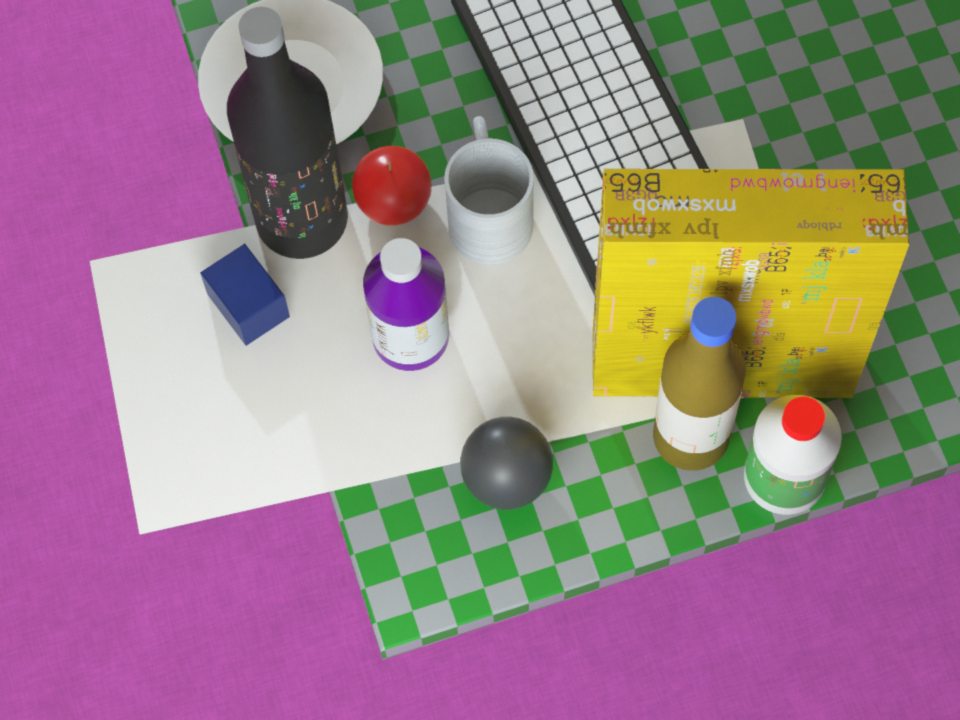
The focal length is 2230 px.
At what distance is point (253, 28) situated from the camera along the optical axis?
1.536 meters

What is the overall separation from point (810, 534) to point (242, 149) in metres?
1.224

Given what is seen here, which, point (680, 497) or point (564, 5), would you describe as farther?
point (564, 5)

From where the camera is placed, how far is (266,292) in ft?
5.713

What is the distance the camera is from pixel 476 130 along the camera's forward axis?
175.8 cm

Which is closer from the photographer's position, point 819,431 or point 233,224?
point 819,431

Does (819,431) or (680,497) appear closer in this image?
(819,431)

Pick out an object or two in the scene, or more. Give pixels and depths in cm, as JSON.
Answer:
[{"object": "mug", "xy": [489, 191], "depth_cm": 181.6}]

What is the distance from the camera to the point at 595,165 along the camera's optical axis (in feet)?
5.945

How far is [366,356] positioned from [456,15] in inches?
12.62

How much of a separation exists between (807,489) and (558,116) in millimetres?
384

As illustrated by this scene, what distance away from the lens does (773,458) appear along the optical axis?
5.344 feet

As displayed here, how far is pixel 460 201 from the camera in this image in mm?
1811

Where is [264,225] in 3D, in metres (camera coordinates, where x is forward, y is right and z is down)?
(1.763, -0.171, -0.107)

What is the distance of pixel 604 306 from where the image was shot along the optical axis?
158.7cm

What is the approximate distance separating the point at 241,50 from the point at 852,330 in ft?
1.912

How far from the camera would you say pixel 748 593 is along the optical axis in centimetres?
264.2

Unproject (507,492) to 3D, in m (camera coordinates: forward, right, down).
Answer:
(1.664, 0.021, 0.099)
